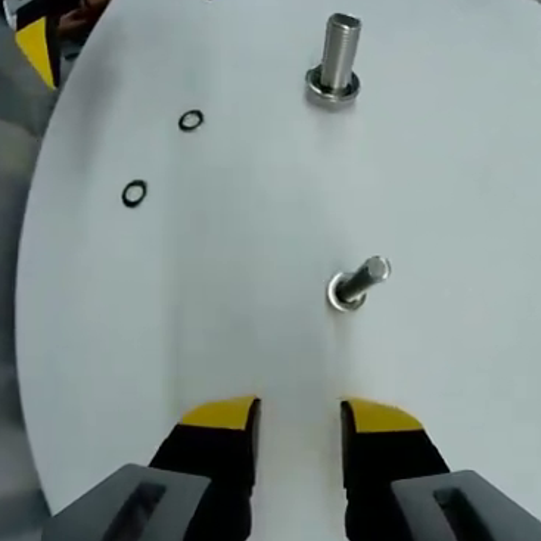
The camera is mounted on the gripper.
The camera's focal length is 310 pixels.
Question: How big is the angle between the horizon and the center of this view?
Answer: 77°

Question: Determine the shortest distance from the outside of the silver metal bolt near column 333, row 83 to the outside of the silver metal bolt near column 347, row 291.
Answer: 104 mm

